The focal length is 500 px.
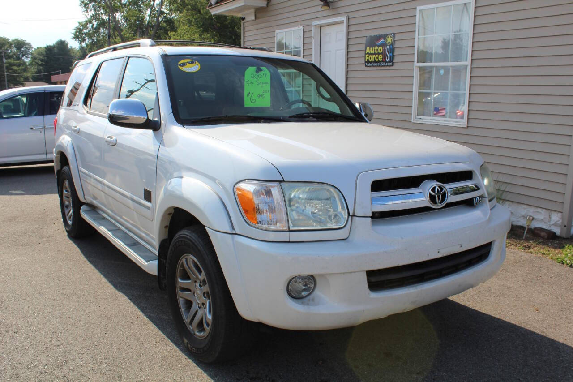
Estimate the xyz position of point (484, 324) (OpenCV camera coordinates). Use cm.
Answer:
(144, 97, 360)

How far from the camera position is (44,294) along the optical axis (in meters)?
4.10

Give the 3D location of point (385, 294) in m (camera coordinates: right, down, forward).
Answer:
(0.51, 0.54, 2.57)

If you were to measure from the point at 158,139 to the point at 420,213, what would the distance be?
179 cm

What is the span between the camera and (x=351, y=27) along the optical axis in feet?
29.1

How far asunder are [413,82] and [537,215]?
2.80 metres

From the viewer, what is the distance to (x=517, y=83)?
6230mm

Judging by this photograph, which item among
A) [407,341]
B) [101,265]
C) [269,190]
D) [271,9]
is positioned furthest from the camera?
[271,9]

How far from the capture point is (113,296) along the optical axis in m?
4.06

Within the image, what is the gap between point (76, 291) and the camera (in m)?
4.16

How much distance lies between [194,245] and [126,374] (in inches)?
35.3

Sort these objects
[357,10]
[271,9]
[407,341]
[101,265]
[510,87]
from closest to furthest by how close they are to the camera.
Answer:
[407,341], [101,265], [510,87], [357,10], [271,9]

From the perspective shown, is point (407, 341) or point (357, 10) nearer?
point (407, 341)

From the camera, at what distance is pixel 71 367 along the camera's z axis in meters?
3.01

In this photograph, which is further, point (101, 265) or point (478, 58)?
point (478, 58)

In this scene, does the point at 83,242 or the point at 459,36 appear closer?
the point at 83,242

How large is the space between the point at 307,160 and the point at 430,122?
5.37m

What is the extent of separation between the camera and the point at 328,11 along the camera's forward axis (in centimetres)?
930

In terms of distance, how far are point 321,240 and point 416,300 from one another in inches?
26.1

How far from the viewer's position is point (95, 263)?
15.9ft

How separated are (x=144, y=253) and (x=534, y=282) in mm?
3382

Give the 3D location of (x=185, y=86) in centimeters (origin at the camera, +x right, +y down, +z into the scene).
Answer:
(-73, -75, 355)

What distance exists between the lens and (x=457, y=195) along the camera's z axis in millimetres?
2910
